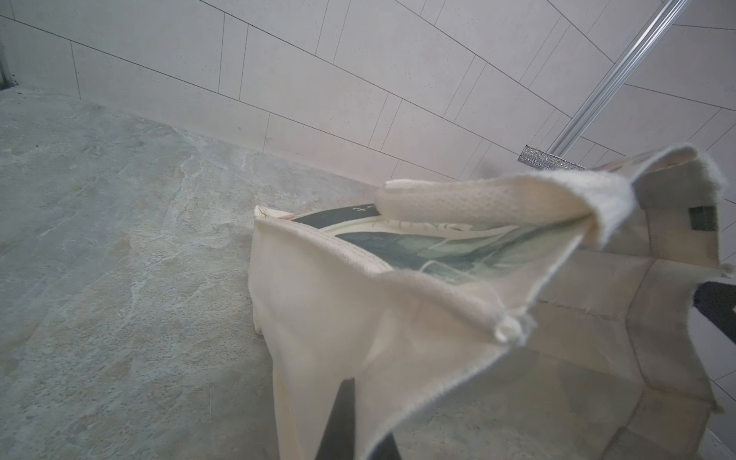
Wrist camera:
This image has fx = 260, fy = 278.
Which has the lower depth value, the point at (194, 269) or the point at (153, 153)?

point at (194, 269)

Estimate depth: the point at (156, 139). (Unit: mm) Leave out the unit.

426

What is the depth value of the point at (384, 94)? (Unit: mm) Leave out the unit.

569

